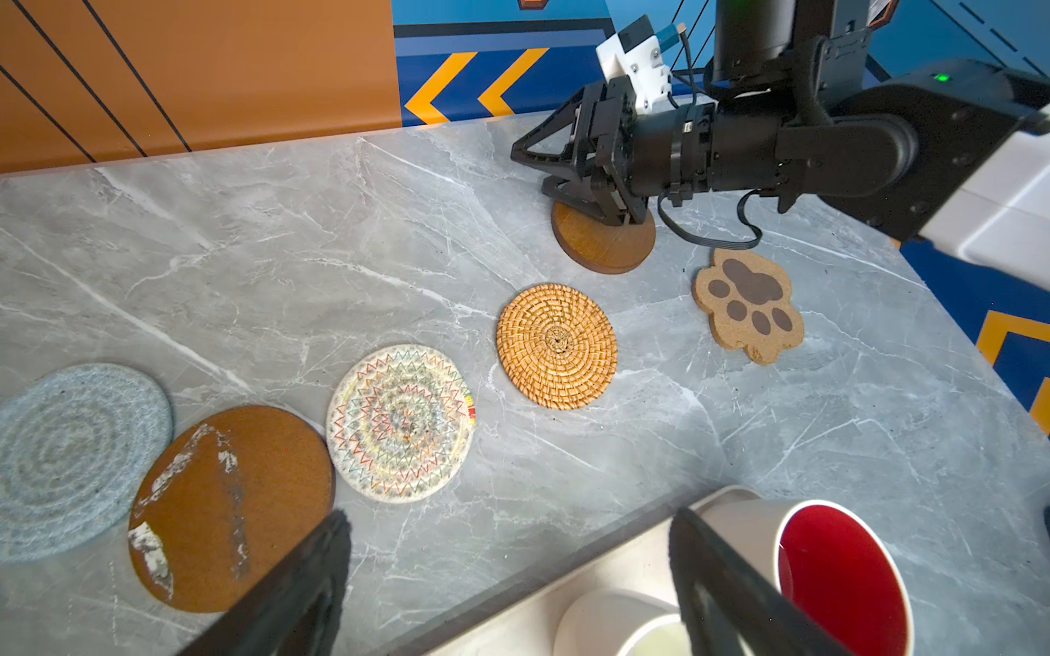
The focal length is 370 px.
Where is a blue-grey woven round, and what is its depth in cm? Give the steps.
Pixel: (74, 455)
Edges: (87, 363), (87, 540)
Span in the image = 540 − 363 = 177 px
Real span ≈ 10.4 cm
Depth = focal length × real span / span in the image = 370 × 10.4 / 177 = 21.7 cm
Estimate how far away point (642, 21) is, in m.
0.304
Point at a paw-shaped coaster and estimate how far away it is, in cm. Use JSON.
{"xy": [747, 306], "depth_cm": 37.0}
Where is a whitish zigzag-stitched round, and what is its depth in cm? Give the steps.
Pixel: (401, 423)
Edges: (366, 356), (434, 492)
Span in the image = √((434 − 366)² + (492 − 356)²) = 152 px
Real span ≈ 10.7 cm
Depth = focal length × real span / span in the image = 370 × 10.7 / 152 = 26.0 cm
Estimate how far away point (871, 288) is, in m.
0.422
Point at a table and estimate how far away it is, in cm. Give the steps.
Pixel: (283, 228)
Edges: (525, 114), (525, 588)
Span in the image = 588 − 114 = 474 px
Real span ≈ 43.2 cm
Depth = focal length × real span / span in the image = 370 × 43.2 / 474 = 33.7 cm
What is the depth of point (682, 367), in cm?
33.6
